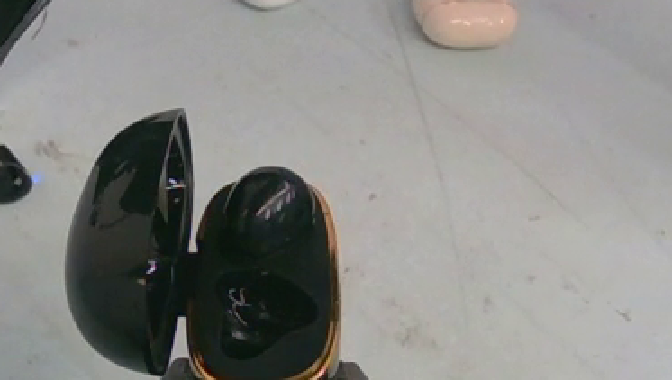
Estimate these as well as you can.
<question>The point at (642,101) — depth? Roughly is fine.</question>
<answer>44cm</answer>
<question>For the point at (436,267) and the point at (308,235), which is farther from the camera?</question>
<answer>the point at (436,267)</answer>
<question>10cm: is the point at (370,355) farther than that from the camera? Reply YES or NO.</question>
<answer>YES</answer>
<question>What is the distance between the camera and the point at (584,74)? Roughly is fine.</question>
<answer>44cm</answer>
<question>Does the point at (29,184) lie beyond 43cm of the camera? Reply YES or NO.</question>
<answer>NO</answer>
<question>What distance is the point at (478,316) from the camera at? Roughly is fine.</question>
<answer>32cm</answer>
